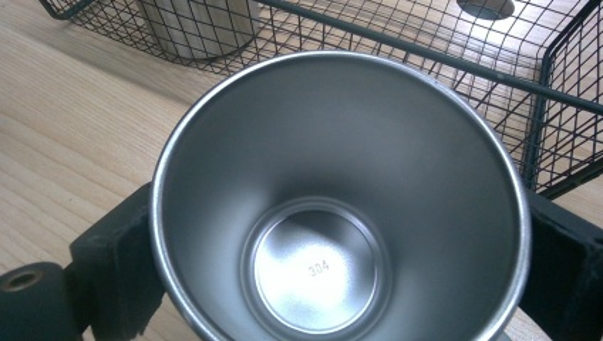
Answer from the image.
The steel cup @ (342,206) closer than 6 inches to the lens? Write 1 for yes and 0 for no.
1
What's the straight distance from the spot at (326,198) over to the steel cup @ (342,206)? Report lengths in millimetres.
7 millimetres
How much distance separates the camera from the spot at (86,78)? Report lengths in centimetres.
22.7 centimetres
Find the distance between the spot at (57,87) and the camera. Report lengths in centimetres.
22.3 centimetres
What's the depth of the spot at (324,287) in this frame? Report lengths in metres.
0.103 metres
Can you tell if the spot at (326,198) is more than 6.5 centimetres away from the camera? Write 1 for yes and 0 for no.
1
